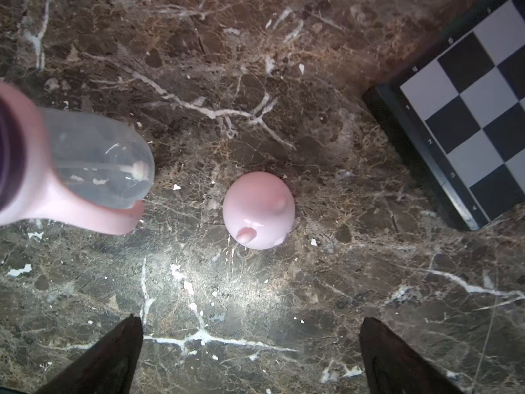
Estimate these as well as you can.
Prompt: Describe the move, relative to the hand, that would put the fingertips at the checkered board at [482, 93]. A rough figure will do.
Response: Right 186 millimetres; up 82 millimetres; forward 134 millimetres

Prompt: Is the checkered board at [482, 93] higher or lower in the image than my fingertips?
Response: Higher

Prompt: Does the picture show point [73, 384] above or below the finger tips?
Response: Below

